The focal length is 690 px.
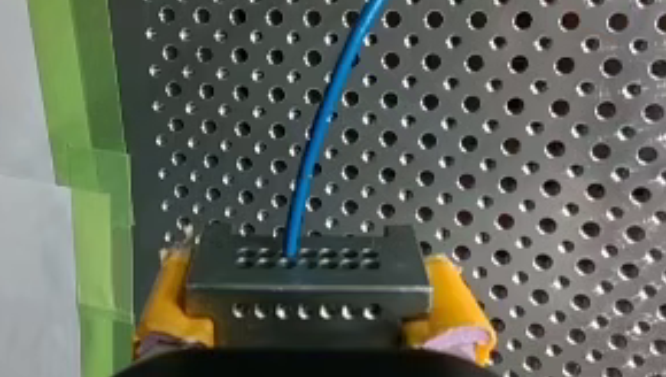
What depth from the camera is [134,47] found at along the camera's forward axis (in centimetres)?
37.3

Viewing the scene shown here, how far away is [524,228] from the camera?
1.170 ft

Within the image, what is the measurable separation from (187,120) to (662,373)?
0.928 ft

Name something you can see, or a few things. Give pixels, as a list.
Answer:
- grey connector (308, 279)
- blue cable (350, 54)

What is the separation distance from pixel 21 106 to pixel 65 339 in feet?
0.528

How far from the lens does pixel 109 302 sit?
0.438 meters

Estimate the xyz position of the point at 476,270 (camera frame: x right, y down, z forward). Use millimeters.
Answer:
(76, 43, 375)

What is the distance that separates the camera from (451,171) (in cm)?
35.5

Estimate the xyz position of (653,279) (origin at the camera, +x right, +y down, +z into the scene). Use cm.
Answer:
(15.7, 4.4, 35.1)

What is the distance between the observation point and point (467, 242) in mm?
367

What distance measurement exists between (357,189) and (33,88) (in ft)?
0.654

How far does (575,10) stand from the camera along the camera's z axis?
0.316 meters

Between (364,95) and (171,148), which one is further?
(171,148)

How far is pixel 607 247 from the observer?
0.354 meters

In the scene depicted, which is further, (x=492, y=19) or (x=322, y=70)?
(x=322, y=70)

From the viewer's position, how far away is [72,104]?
1.294ft

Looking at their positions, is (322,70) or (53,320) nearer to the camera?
(322,70)

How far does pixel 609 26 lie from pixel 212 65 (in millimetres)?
195
